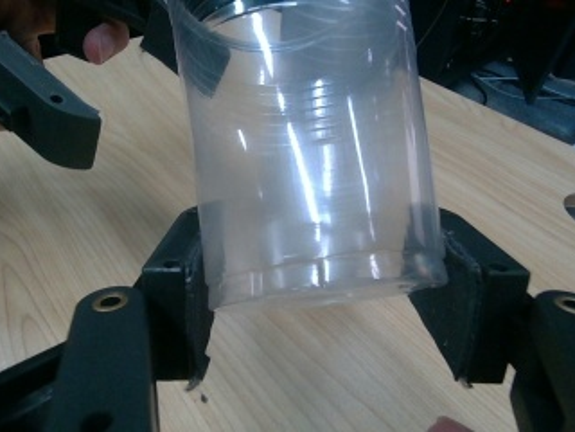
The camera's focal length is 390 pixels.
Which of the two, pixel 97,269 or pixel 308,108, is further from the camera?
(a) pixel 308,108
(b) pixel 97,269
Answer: b
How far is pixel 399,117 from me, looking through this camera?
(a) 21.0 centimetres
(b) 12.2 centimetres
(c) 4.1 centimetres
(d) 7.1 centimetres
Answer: d
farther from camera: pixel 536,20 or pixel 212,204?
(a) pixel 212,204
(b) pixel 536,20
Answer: b
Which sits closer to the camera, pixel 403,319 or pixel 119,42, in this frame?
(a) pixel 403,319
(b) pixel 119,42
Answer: b
